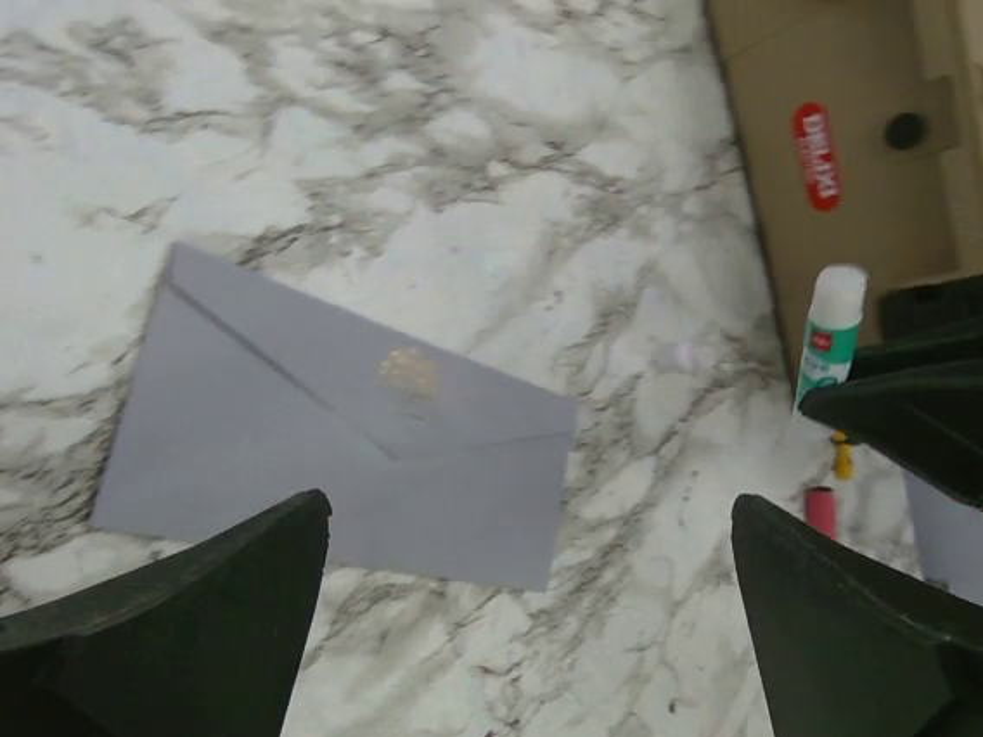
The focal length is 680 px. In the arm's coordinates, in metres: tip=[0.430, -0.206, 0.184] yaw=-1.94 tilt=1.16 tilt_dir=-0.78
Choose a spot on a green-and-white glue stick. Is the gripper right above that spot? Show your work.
Green-and-white glue stick: at (836, 312)
Where the gripper would land: (257, 509)
Error right in the image ≈ 0.143 m
Error up in the image ≈ 0.072 m
Image right, in the arm's axes = (cos(yaw), sin(yaw)) = (cos(-1.94), sin(-1.94)) = (-0.361, -0.933)
Image up, in the arm's axes = (-sin(yaw), cos(yaw)) = (0.933, -0.361)
Move = error right × image right + error up × image up = 0.143 × (-0.361, -0.933) + 0.072 × (0.933, -0.361) = (0.016, -0.159) m
Goal = tip + move = (0.430, -0.206) + (0.016, -0.159) = (0.446, -0.365) m
Distance to move = √(0.016² + (-0.159)²) = 0.160 m
Lined up (within 0.02 m)? 0.160 ≥ 0.02, so no
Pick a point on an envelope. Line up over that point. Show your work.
Envelope: at (270, 393)
Where the gripper would land: (257, 509)
Error right in the image ≈ 0.002 m
Error up in the image ≈ 0.048 m
Image right, in the arm's axes = (cos(yaw), sin(yaw)) = (cos(-1.94), sin(-1.94)) = (-0.361, -0.933)
Image up, in the arm's axes = (-sin(yaw), cos(yaw)) = (0.933, -0.361)
Move = error right × image right + error up × image up = 0.002 × (-0.361, -0.933) + 0.048 × (0.933, -0.361) = (0.044, -0.019) m
Goal = tip + move = (0.430, -0.206) + (0.044, -0.019) = (0.474, -0.225) m
Distance to move = √(0.044² + (-0.019)²) = 0.048 m
Lined up before moving (within 0.02 m)? 0.048 ≥ 0.02, so no
